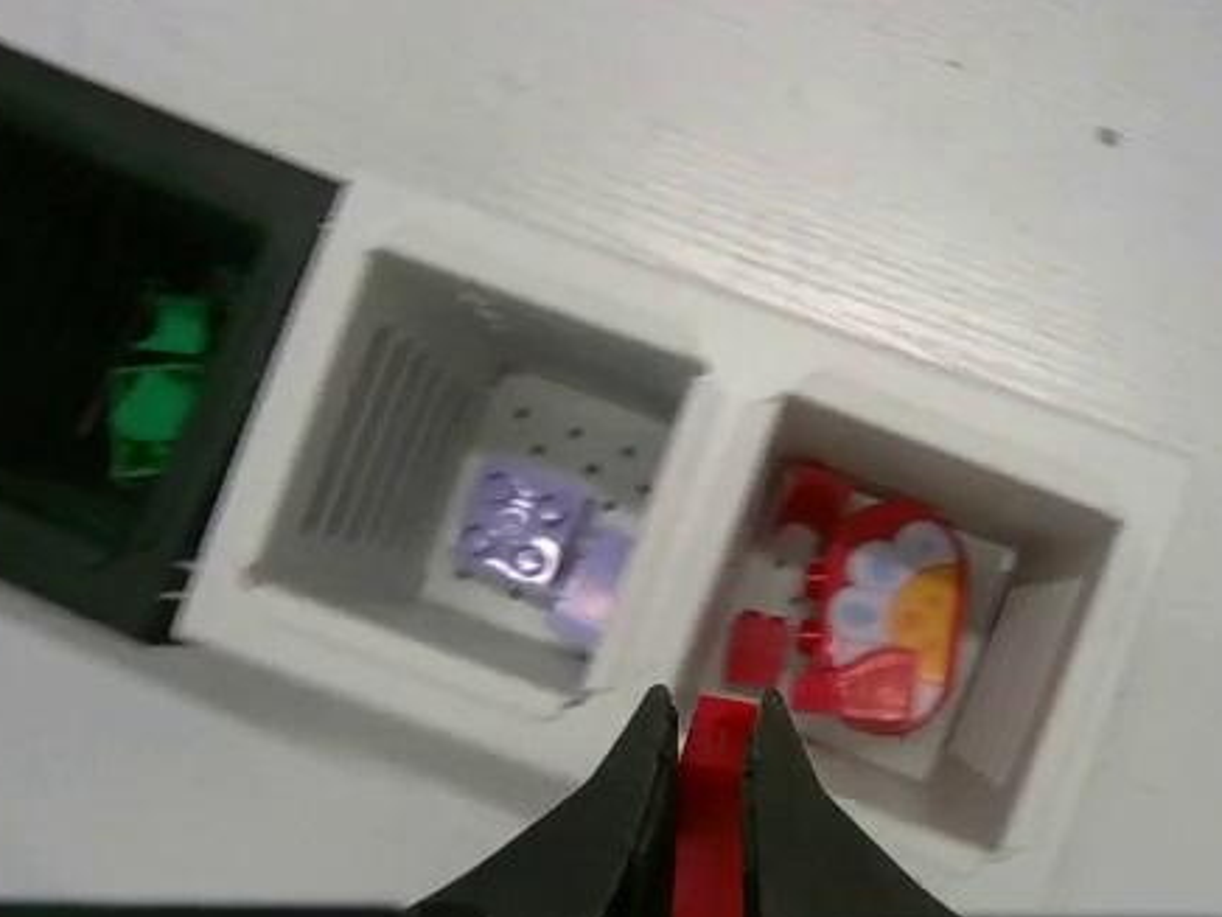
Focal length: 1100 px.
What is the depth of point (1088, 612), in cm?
22.4
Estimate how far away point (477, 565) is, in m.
0.310
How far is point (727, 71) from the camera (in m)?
0.359
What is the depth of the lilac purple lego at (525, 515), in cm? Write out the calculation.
Physical span: about 3.4 cm
Edge pixels: (500, 581), (543, 469)
Span in the image = sqrt((543 - 500)^2 + (581 - 469)^2) = 120 px
Depth = focal length * physical span / span in the image = 1100 * 3.4 / 120 = 31.2 cm
